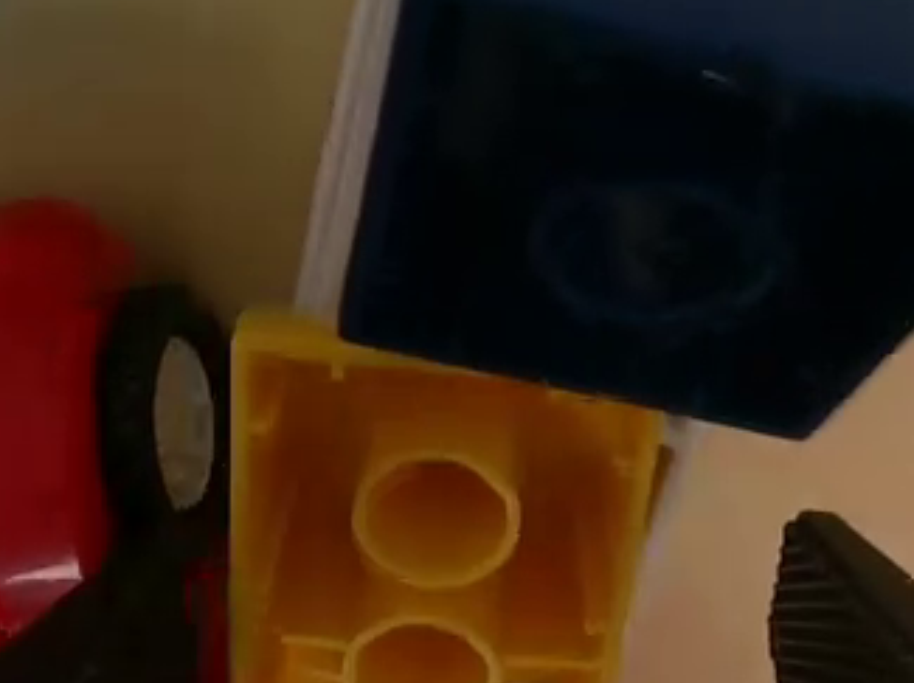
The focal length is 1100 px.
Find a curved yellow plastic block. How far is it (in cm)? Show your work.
Pixel: (434, 518)
Edges: (231, 581), (630, 587)
Apparent span = √((630 - 231)² + (587 - 581)²) = 399 px
True span ≈ 3.2 cm
Depth = focal length × true span / apparent span = 1100 × 3.2 / 399 = 8.8 cm
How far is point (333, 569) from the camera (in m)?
0.09
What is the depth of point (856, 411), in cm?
11.9
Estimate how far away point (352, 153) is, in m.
0.10
